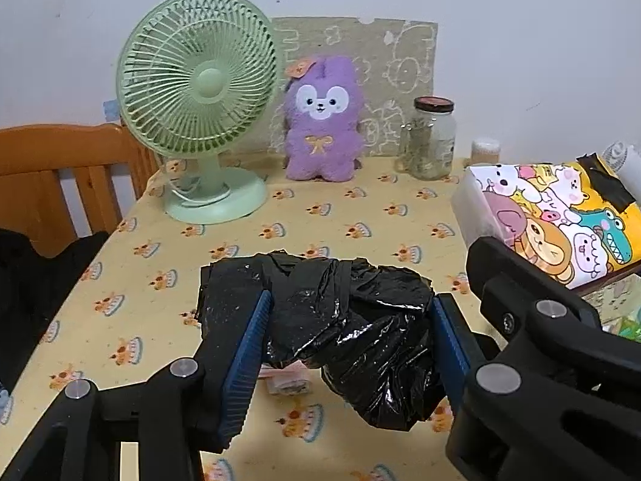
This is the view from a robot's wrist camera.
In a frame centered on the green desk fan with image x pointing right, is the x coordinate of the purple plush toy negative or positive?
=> positive
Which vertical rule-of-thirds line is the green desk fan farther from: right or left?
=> right
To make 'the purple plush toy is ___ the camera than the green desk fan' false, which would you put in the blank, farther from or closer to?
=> closer to
